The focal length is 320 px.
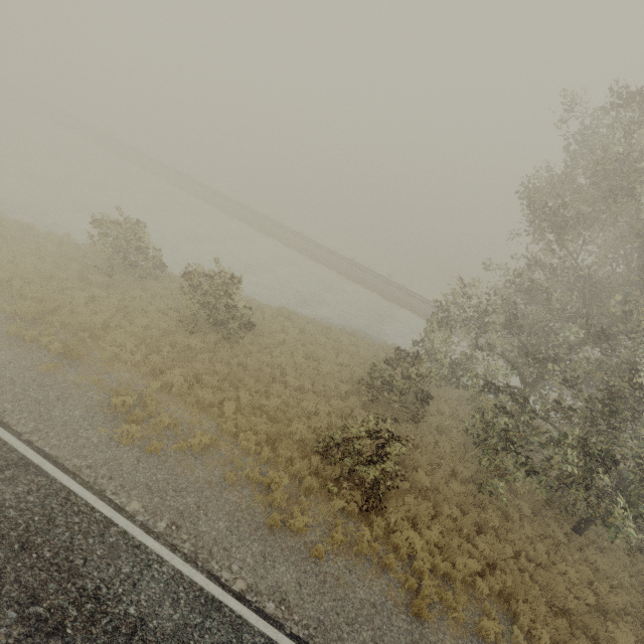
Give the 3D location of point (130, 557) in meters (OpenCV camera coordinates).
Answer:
(-3.85, 4.74, 6.46)

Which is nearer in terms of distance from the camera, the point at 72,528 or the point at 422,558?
the point at 72,528

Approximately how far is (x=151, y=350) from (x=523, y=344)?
14948mm

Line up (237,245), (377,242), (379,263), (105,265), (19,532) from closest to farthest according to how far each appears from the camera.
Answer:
(19,532) < (105,265) < (237,245) < (379,263) < (377,242)

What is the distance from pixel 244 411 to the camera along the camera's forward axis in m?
11.5

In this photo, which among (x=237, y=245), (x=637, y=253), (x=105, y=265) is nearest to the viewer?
(x=637, y=253)

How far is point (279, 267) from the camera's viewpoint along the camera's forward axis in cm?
2778

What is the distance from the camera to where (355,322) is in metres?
23.4

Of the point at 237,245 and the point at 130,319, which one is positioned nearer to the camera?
the point at 130,319

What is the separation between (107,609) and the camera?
5691 mm

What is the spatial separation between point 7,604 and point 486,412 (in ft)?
40.8

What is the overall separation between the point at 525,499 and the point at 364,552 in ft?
27.7

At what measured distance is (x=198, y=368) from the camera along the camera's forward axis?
38.4ft

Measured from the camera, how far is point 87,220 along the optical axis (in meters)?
20.5

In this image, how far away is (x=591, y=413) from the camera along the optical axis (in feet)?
29.7

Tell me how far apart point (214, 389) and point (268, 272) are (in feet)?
50.7

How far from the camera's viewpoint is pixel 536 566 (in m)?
10.9

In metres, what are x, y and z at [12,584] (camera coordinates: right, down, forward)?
(-5.27, 4.47, 5.49)

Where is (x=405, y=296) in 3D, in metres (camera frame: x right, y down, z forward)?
(8.52, -2.63, 33.03)

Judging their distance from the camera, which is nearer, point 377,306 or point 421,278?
point 377,306
